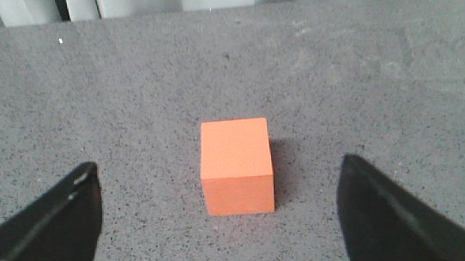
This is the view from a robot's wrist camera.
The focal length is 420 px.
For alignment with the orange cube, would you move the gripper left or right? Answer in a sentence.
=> For the orange cube, it's right.
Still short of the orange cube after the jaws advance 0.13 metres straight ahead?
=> yes
